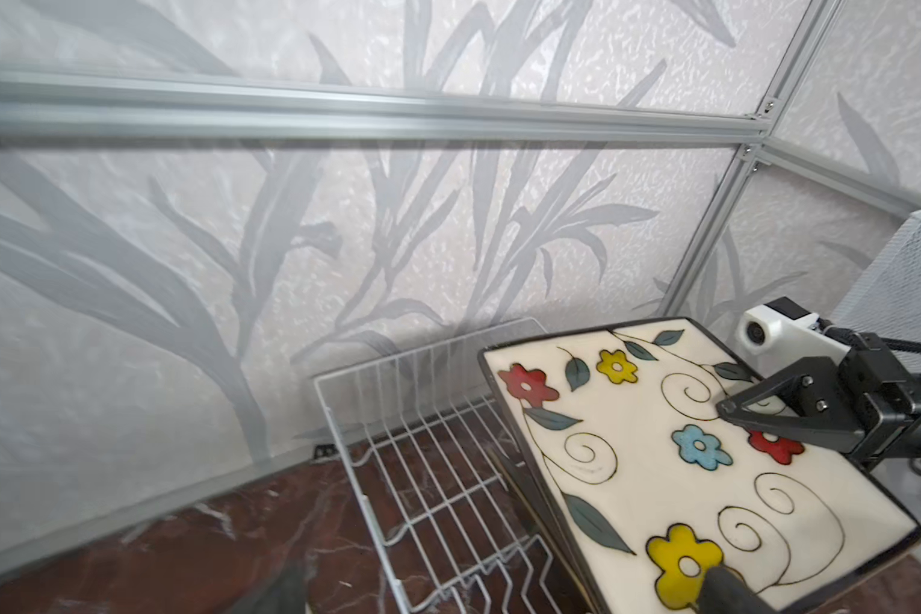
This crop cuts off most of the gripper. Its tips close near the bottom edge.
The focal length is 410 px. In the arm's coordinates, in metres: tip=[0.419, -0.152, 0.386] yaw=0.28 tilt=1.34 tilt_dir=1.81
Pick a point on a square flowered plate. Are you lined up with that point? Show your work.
Square flowered plate: at (674, 488)
Where the gripper would land if lowered vertically: below the picture
Offset right in the picture ≈ 0.129 m
Offset up in the picture ≈ 0.101 m
Picture right, in the arm's axes = (cos(yaw), sin(yaw)) = (cos(0.28), sin(0.28)) = (0.961, 0.276)
Picture up, in the arm's axes = (-sin(yaw), cos(yaw)) = (-0.276, 0.961)
Move = offset right · picture right + offset up · picture up = 0.129 · (0.961, 0.276) + 0.101 · (-0.276, 0.961) = (0.096, 0.133) m
New position = tip + move = (0.419, -0.152) + (0.096, 0.133) = (0.515, -0.019) m
Distance to move = √(0.096² + 0.133²) = 0.164 m
Lined up (within 0.02 m)? 0.164 ≥ 0.02, so no
